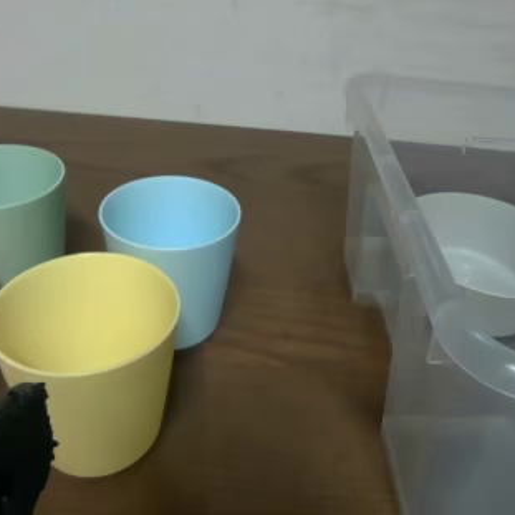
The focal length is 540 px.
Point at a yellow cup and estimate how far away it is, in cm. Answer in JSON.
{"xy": [81, 318], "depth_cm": 26.8}
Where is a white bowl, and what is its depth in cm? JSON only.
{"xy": [509, 255], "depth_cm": 38.4}
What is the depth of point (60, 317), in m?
0.261
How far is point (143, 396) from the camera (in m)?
0.233
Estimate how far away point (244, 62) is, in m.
0.574
